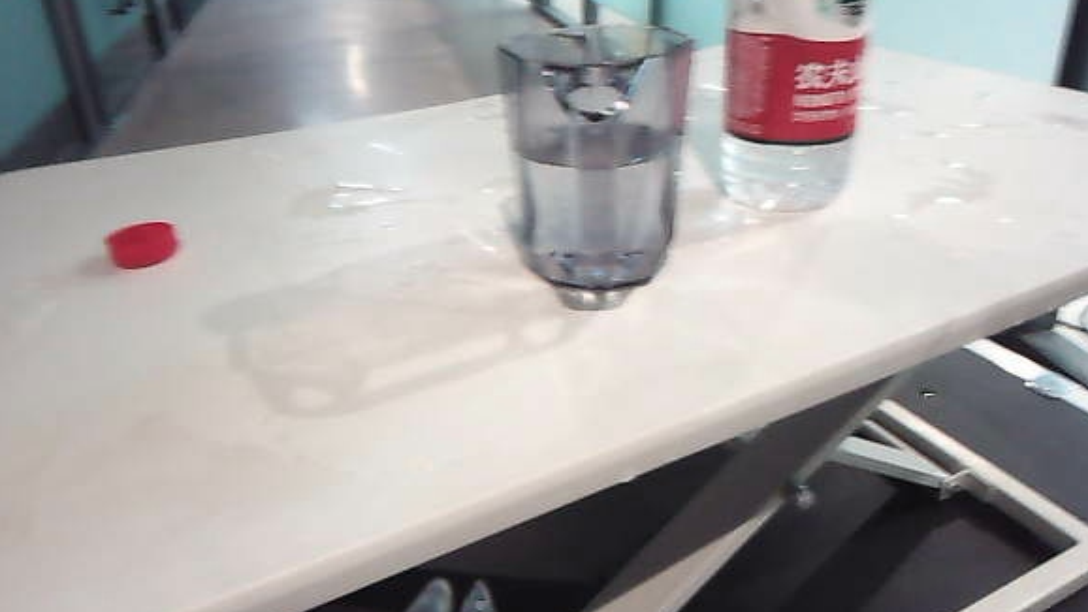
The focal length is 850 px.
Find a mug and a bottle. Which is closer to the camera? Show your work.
Mug: pixel (592, 162), depth ≈ 34.3 cm
Bottle: pixel (795, 70), depth ≈ 40.9 cm
Depths: 34.3 < 40.9
Answer: mug
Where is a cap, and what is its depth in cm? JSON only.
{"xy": [140, 241], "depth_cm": 42.9}
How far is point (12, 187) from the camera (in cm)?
54.8
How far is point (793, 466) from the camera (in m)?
0.484
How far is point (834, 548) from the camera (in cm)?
62.8
